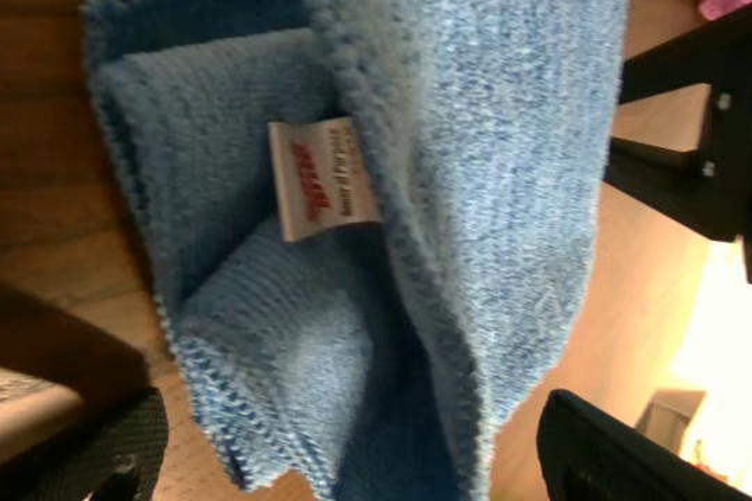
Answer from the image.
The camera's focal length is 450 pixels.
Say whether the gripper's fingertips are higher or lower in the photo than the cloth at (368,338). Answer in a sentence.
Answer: In the photo, the gripper's fingertips appear lower than the cloth at (368,338).
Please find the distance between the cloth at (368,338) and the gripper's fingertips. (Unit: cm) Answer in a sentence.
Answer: The cloth at (368,338) is located 1.6 centimetres from the end effector's fingertips.
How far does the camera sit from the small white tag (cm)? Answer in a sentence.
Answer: Seen from the camera, the small white tag lies at a depth of 8.2 centimetres.
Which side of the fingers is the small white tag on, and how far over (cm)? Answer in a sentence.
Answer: The left/right displacement of the small white tag relative to the tool tip is 0.3 centimetres to the left.
